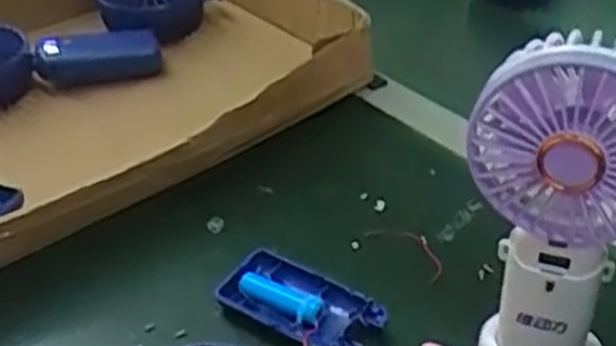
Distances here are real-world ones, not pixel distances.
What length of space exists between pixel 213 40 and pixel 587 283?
434 mm

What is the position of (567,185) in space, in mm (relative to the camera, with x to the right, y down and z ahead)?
(106, 5, 335)

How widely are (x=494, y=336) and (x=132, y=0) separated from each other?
42.3 cm

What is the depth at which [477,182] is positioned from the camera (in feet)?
1.174

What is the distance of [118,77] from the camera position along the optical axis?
25.03 inches

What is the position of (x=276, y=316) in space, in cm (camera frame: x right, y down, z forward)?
(-1.7, 7.9, 45.5)

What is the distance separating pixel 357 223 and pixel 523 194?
0.175 metres

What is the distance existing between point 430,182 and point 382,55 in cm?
50.9

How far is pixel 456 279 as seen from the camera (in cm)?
48.0

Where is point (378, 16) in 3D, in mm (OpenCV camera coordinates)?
(84, -185, 993)

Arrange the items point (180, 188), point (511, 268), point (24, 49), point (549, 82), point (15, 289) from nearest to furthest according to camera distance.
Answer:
point (549, 82) < point (511, 268) < point (15, 289) < point (180, 188) < point (24, 49)

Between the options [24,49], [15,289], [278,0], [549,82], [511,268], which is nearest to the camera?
[549,82]

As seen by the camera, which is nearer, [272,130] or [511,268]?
[511,268]

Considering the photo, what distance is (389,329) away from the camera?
17.49 inches

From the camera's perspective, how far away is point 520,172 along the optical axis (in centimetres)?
36.4

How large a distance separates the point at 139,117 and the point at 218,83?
3.09 inches

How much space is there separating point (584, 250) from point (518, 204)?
0.133ft

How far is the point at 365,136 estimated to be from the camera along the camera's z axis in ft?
1.906

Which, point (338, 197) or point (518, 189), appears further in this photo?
point (338, 197)

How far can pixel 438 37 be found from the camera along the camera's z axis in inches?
41.73

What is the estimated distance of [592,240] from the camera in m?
0.358

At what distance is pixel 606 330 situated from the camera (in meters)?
0.407

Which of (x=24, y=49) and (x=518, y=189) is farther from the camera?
(x=24, y=49)
